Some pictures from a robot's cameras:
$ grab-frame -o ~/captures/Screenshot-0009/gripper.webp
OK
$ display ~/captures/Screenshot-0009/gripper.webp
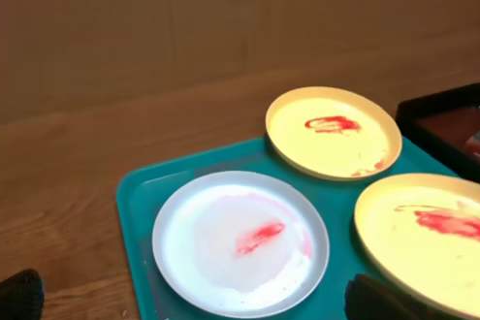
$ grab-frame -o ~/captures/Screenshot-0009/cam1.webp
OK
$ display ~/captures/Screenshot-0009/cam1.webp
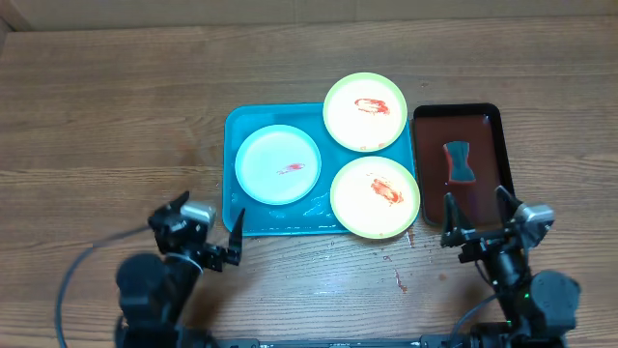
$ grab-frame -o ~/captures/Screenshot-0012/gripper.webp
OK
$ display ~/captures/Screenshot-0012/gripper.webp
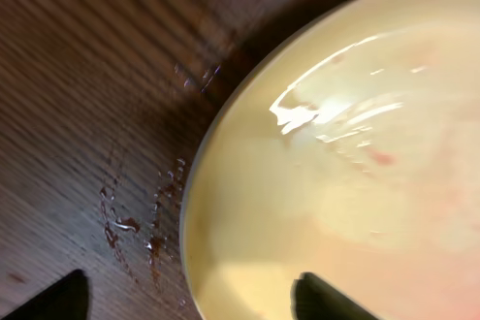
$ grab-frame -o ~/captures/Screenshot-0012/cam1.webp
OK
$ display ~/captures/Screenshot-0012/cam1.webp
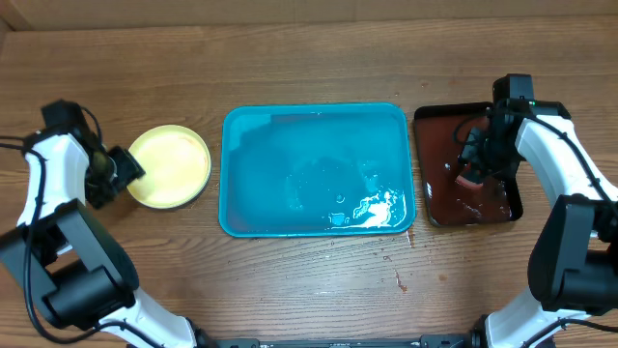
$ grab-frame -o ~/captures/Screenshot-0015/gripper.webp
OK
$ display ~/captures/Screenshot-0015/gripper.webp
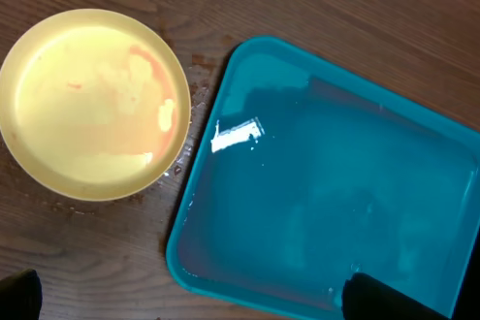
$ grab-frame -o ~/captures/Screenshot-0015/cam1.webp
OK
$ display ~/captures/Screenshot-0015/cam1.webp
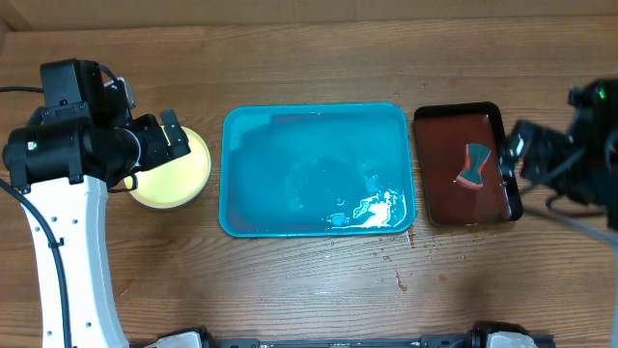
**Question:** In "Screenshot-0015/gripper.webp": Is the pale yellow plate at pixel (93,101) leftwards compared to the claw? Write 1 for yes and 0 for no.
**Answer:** 1

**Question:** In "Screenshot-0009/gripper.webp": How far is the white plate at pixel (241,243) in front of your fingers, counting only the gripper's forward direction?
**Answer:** 8.2 in

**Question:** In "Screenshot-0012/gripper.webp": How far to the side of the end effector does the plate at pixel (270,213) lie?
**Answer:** 1.3 in right

